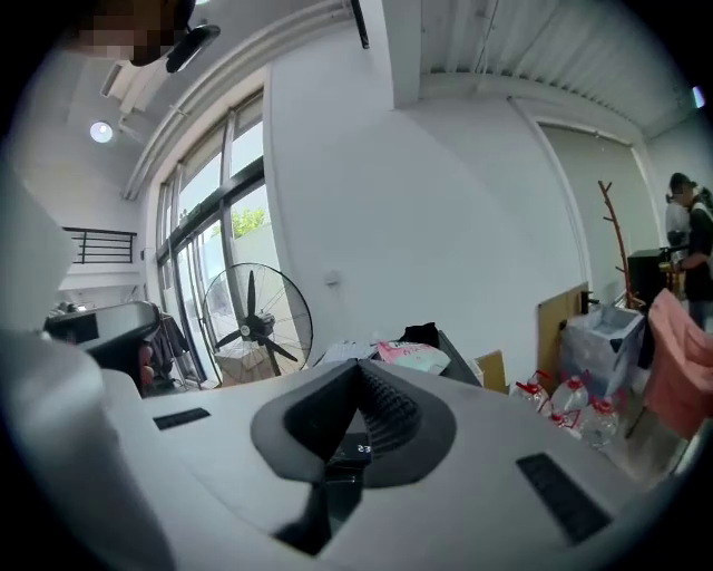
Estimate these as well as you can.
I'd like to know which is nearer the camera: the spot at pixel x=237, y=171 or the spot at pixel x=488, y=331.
The spot at pixel x=488, y=331
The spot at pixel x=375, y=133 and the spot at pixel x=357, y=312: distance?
Roughly 1.55 m
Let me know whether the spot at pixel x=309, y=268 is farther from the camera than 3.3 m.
No
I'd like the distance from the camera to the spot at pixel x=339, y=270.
Roughly 1.33 m
